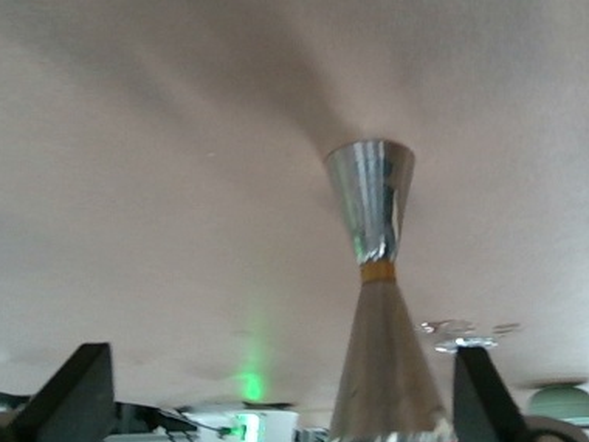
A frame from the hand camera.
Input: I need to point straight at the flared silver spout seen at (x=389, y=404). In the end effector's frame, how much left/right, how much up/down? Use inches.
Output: 1.3 inches right, 0.9 inches down
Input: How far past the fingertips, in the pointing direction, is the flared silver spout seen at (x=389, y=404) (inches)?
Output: 1.4 inches
